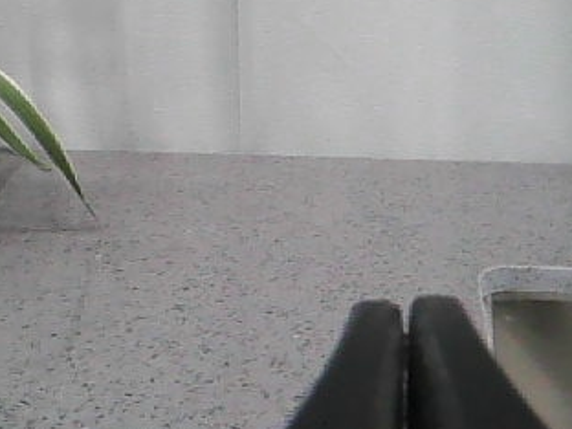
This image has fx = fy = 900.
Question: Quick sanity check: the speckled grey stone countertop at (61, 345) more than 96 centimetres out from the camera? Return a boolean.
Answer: false

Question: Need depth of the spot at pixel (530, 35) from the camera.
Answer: 58.3 centimetres

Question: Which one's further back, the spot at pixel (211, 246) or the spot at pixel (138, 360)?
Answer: the spot at pixel (211, 246)

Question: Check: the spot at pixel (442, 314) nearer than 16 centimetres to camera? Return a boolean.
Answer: true

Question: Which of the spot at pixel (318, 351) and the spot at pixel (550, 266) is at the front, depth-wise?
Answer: the spot at pixel (318, 351)

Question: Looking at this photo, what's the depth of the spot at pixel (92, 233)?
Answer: 50.7 centimetres

